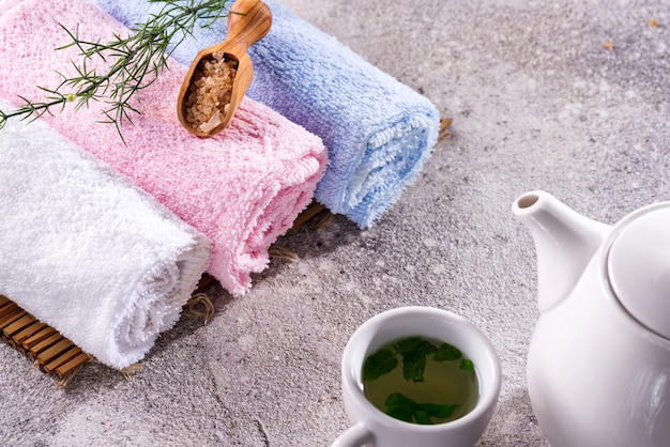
required jaw opening for the teapot spout: 35 millimeters
breadth of the green tea in cup: 57 millimeters
the cup rim est. width: 75 millimeters
depth at the cup rim: 605 millimeters
the mint leaf at (x=416, y=410) end-to-end length: 32 millimeters
